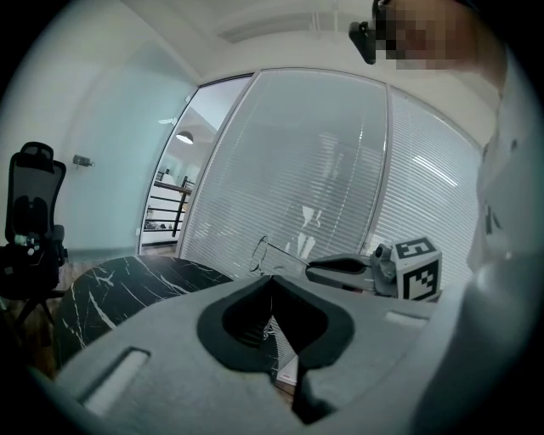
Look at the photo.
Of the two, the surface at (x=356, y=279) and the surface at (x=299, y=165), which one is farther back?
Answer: The surface at (x=299, y=165)
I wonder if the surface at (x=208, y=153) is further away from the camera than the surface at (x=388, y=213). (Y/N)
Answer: Y
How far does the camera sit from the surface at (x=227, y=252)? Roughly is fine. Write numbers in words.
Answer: Seventy-seven centimetres
